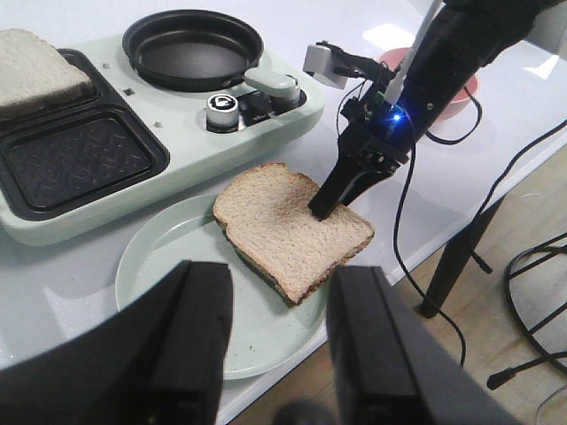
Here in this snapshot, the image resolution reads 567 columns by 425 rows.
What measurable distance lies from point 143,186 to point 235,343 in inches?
6.23

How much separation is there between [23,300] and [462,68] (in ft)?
1.306

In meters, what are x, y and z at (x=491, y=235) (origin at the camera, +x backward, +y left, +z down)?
(-1.486, -0.699, 0.139)

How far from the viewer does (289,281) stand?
37.7cm

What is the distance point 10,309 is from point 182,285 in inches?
13.19

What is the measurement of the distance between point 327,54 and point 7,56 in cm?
34.9

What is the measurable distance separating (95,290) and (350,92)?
1.381 feet

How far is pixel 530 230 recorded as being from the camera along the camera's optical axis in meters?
1.513

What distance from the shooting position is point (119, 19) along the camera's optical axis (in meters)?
0.704

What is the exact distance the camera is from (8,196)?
0.364m

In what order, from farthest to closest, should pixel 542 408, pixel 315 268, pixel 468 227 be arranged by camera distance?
pixel 542 408 → pixel 468 227 → pixel 315 268

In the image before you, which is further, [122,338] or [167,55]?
[167,55]

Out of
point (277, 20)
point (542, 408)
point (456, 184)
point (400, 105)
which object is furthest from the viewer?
point (542, 408)

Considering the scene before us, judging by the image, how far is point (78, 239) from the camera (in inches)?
16.20

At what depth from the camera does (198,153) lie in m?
0.421

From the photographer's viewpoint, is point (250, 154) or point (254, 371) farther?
point (250, 154)

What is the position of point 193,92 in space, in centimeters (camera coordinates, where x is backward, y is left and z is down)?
(-48.9, 10.1, -11.4)

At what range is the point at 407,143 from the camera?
1.190ft

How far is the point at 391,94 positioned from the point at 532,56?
555 mm

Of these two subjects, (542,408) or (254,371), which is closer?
(254,371)

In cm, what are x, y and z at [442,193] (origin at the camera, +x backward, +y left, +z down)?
(-50.4, -18.2, -0.1)

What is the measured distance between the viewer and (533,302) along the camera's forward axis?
4.317 ft

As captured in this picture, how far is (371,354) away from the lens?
8.0 cm
